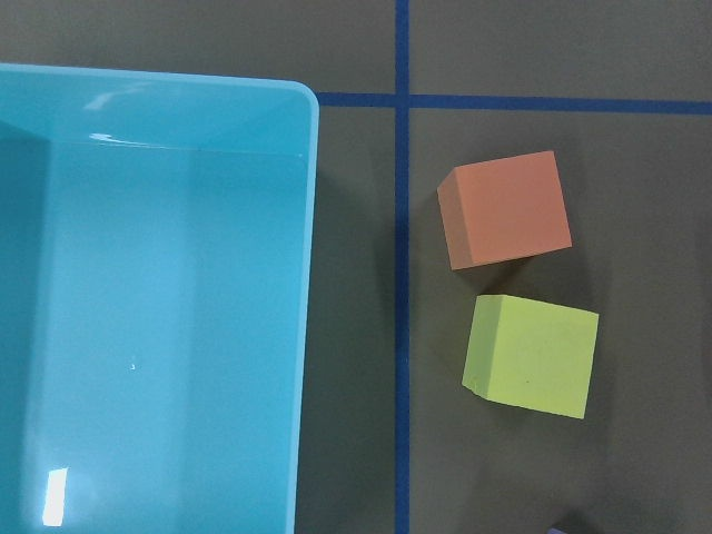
From this vantage point, how far off is the orange cube? Tell me briefly.
The distance from the camera to the orange cube is 31.4 cm.
the orange cube how wide
Tell me briefly.
Width-wise, the orange cube comes in at 7.7 cm.
